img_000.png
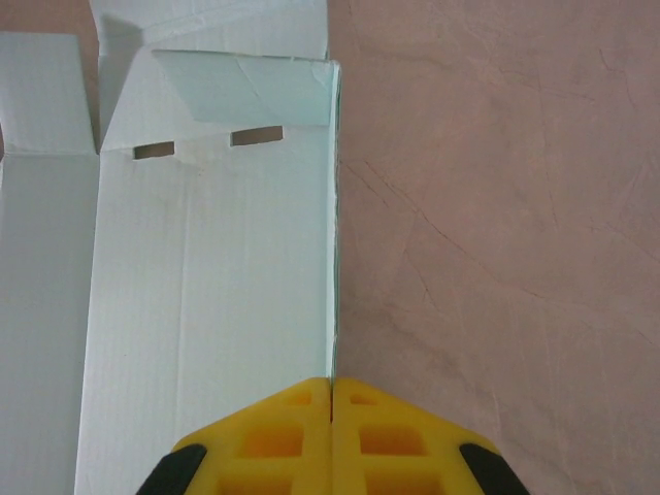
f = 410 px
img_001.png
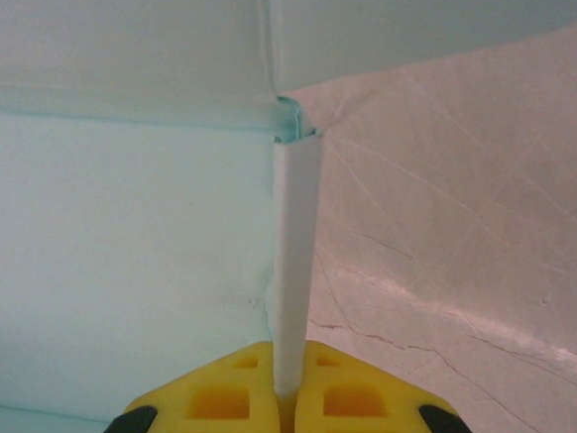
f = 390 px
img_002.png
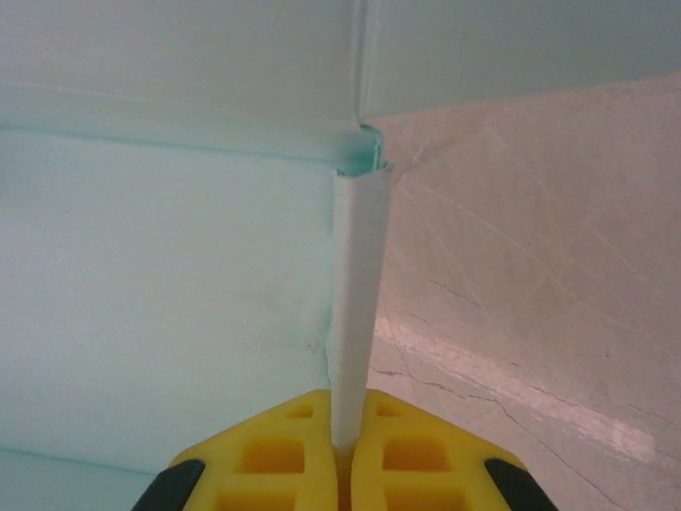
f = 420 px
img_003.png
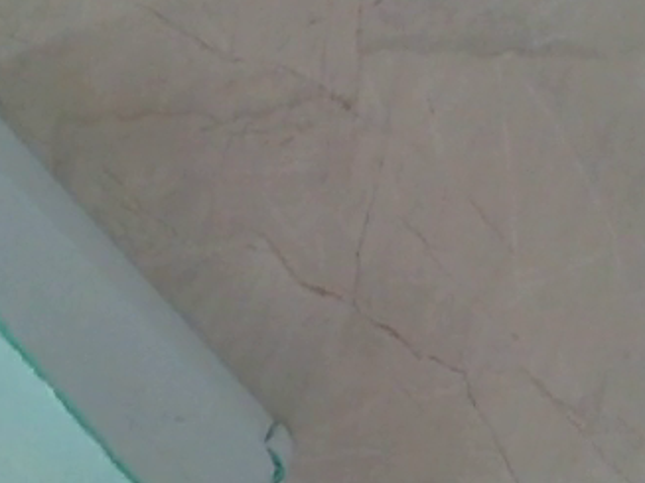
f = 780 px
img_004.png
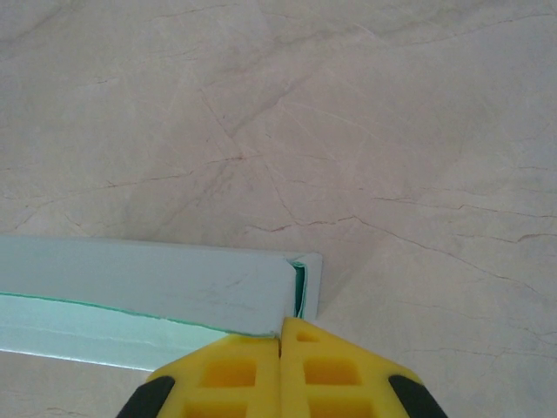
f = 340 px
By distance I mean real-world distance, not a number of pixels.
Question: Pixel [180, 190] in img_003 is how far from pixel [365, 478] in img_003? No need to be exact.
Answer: 10 cm.

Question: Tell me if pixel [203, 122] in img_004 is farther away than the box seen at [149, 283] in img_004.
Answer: Yes.

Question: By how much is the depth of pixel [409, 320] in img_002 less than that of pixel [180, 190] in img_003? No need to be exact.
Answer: 6 cm.

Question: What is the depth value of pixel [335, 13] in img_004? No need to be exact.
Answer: 22 cm.

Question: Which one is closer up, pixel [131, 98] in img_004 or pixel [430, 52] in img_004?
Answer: Pixel [430, 52] in img_004.

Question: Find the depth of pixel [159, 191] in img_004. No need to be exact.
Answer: 24 cm.

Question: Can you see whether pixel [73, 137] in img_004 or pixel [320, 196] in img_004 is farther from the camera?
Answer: Pixel [73, 137] in img_004.

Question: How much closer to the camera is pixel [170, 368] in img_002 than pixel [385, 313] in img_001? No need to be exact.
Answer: 3 cm.

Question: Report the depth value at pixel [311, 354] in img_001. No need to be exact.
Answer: 8 cm.

